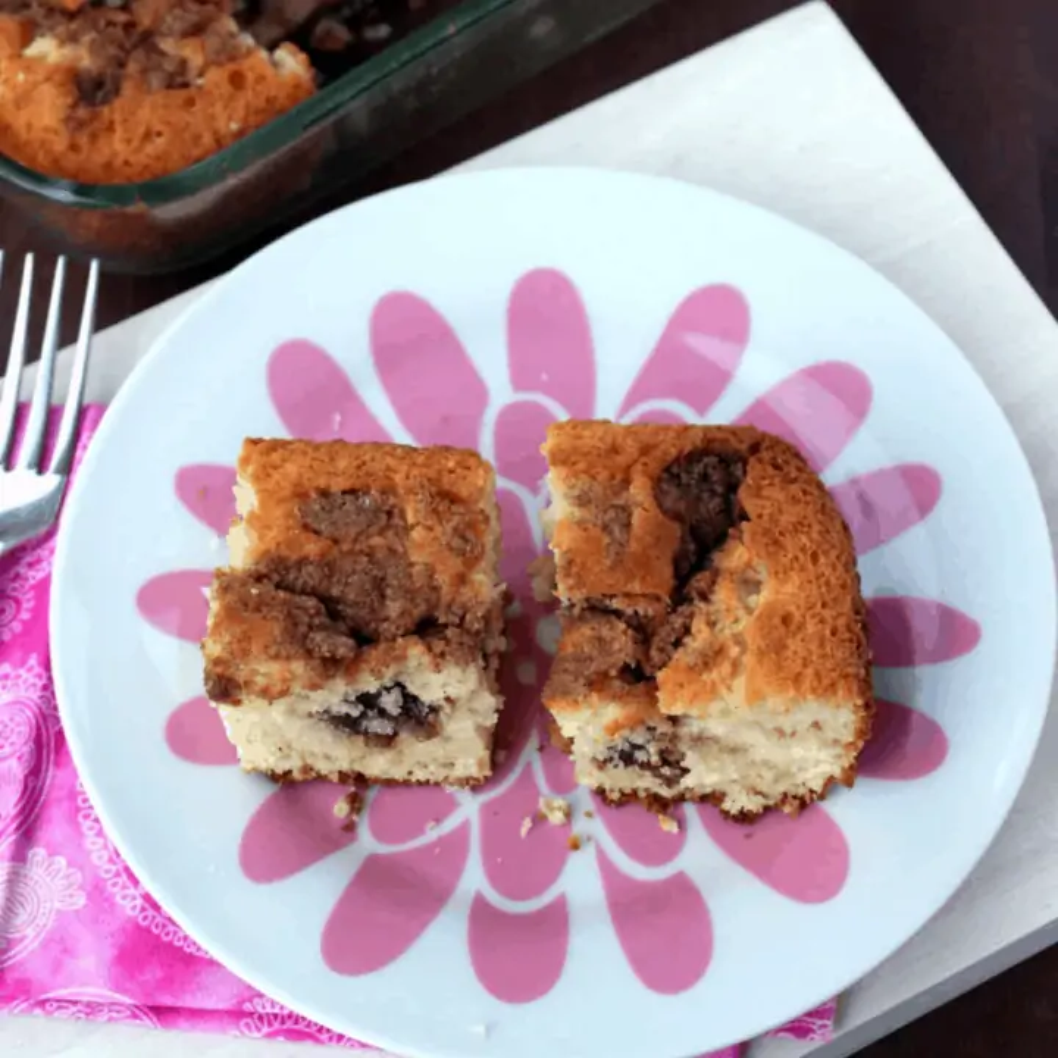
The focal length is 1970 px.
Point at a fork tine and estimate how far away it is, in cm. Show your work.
Location: (77, 379)
Edge pixels: (59, 472), (97, 262)
Size in the image = sqrt((97 - 59)^2 + (472 - 262)^2) = 213 px
Physical size ≈ 4.6 cm
Distance = focal length * physical size / size in the image = 1970 * 4.6 / 213 = 42.5 cm
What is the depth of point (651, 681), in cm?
37.3
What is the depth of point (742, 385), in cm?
41.8
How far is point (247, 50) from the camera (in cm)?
46.1
